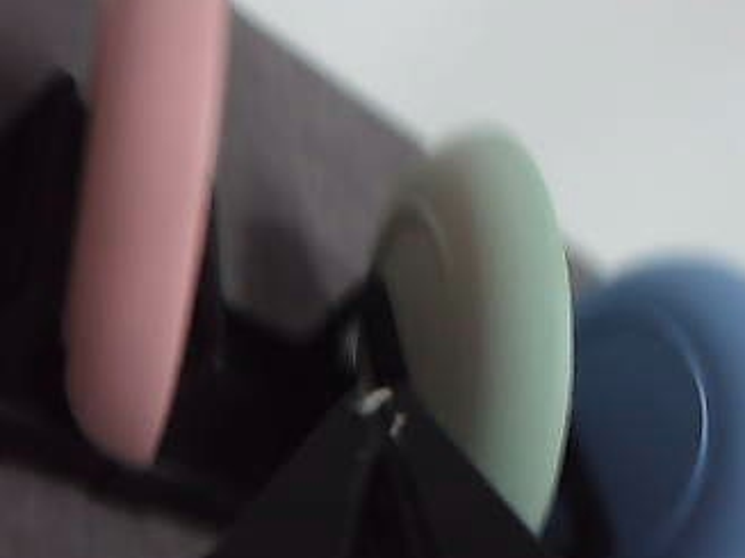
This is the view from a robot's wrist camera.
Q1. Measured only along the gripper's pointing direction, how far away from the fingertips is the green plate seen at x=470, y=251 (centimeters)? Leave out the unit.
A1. 24.3

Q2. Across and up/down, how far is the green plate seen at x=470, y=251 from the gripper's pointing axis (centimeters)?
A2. right: 3.3, down: 8.9

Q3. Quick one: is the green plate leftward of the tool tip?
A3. No

